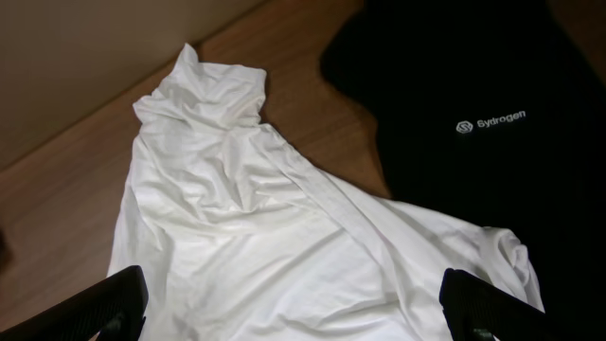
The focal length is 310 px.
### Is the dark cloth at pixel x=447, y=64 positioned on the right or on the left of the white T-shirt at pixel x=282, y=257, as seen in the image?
Right.

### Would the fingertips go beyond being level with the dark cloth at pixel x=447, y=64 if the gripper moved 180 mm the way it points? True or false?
False.

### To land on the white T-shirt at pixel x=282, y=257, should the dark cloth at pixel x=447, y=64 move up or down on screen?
Down.

